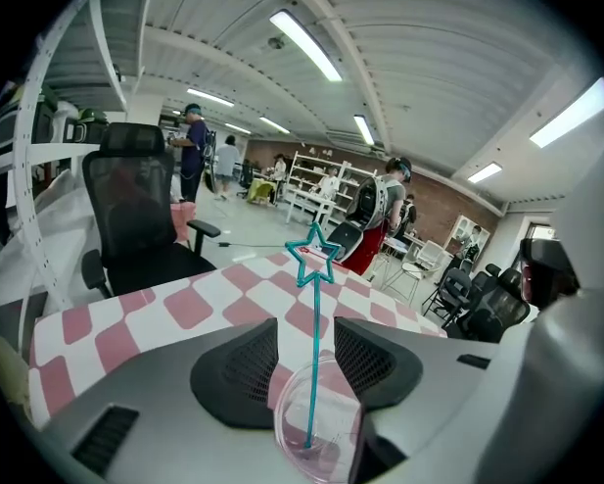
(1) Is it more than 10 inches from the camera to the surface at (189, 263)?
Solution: yes
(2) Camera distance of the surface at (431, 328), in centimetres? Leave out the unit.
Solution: 33.8
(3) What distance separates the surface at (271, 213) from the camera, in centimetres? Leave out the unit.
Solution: 370.2
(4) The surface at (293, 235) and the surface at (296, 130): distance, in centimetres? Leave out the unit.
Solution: 405.1
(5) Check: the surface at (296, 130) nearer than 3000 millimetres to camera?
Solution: no
